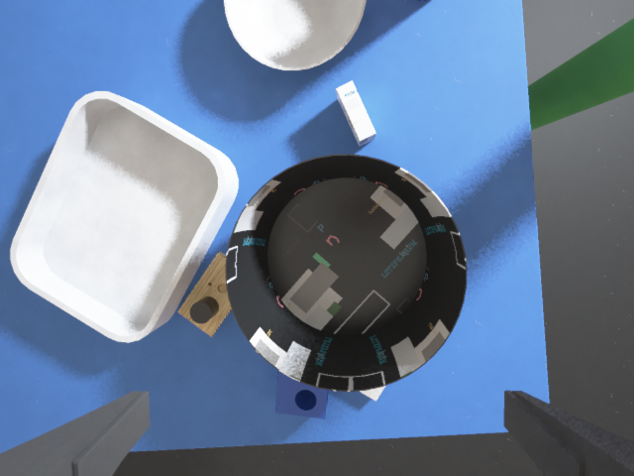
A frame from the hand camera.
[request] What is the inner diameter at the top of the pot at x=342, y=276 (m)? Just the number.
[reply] 0.239
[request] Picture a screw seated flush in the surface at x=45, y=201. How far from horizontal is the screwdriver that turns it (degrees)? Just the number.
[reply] 0
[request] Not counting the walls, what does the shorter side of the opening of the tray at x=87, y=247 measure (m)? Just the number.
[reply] 0.199
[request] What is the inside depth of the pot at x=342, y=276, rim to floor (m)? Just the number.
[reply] 0.116
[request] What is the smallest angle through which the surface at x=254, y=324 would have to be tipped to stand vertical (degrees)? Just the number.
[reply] 3
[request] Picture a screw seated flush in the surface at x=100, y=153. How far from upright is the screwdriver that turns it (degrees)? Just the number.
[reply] 0
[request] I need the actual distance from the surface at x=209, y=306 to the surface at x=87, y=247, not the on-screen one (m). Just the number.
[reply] 0.199
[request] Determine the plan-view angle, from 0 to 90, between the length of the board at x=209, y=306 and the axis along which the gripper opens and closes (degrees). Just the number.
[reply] 54
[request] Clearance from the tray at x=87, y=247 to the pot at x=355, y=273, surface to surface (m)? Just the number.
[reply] 0.049
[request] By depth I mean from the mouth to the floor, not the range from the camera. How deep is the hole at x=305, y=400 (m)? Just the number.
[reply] 0.036
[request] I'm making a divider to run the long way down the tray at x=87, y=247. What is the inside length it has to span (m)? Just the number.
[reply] 0.261
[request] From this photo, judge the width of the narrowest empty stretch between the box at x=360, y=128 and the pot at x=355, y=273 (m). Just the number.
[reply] 0.029
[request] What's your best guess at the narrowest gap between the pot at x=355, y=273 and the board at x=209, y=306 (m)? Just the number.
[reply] 0.019
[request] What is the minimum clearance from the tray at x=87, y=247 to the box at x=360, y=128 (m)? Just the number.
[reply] 0.158
